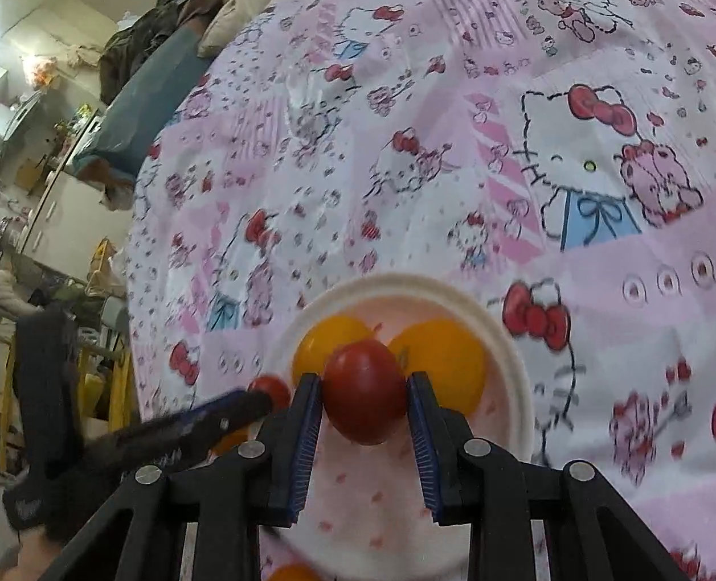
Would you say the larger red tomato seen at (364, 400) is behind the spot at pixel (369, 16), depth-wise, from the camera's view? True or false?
false
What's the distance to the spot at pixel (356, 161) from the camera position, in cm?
about 28.8 centimetres
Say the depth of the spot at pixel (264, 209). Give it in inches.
about 13.8 inches
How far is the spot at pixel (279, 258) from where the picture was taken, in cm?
about 30.6 centimetres
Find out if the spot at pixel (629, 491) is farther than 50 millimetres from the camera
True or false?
true
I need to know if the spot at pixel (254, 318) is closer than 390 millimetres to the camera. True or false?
true
